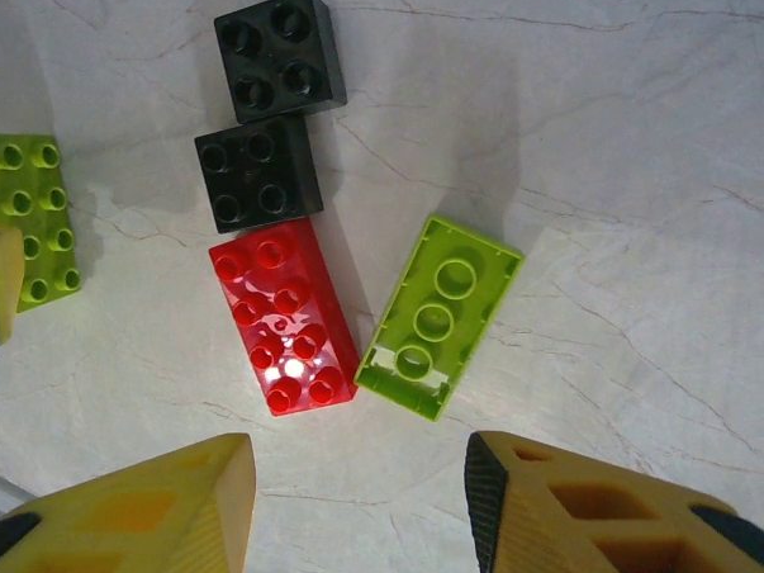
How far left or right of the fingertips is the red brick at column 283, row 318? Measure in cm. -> left: 2.5
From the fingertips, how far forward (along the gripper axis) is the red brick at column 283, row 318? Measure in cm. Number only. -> 7.3
